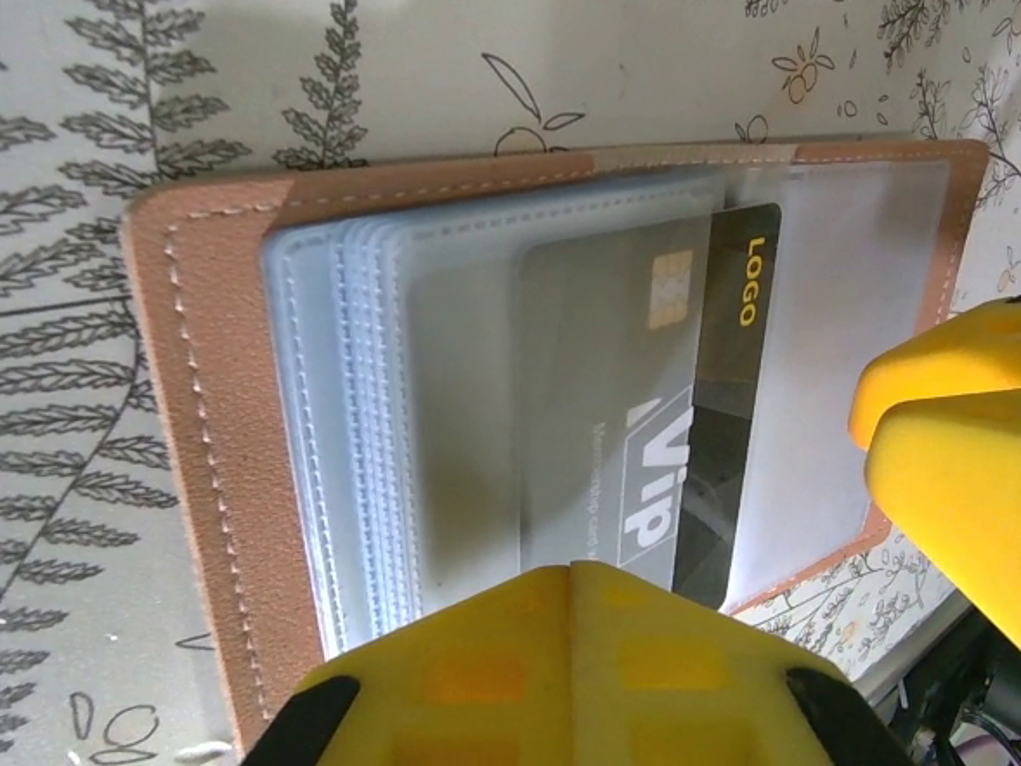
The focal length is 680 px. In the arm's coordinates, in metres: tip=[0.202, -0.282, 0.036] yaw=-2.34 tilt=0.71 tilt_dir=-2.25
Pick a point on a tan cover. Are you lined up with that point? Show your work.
Tan cover: at (196, 233)
Spot straight below the gripper: (534, 567)
Error right in the picture ≈ -0.033 m
Error up in the picture ≈ 0.054 m
Picture right, in the arm's axes = (cos(yaw), sin(yaw)) = (cos(-2.34), sin(-2.34)) = (-0.696, -0.718)
Picture up, in the arm's axes = (-sin(yaw), cos(yaw)) = (0.718, -0.696)
Move = error right × picture right + error up × picture up = -0.033 × (-0.696, -0.718) + 0.054 × (0.718, -0.696) = (0.062, -0.014) m
Target = tip + move = (0.202, -0.282) + (0.062, -0.014) = (0.264, -0.296) m
Distance to move = √(0.062² + (-0.014)²) = 0.064 m
Lined up (within 0.02 m)? 0.064 ≥ 0.02, so no
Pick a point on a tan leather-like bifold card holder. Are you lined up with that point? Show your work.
Tan leather-like bifold card holder: at (543, 288)
Spot straight below the gripper: (534, 567)
Error right in the picture ≈ 0.004 m
Error up in the picture ≈ 0.042 m
Picture right, in the arm's axes = (cos(yaw), sin(yaw)) = (cos(-2.34), sin(-2.34)) = (-0.696, -0.718)
Picture up, in the arm's axes = (-sin(yaw), cos(yaw)) = (0.718, -0.696)
Move = error right × picture right + error up × picture up = 0.004 × (-0.696, -0.718) + 0.042 × (0.718, -0.696) = (0.027, -0.032) m
Target = tip + move = (0.202, -0.282) + (0.027, -0.032) = (0.229, -0.314) m
Distance to move = √(0.027² + (-0.032)²) = 0.042 m
Lined up (within 0.02 m)? 0.042 ≥ 0.02, so no
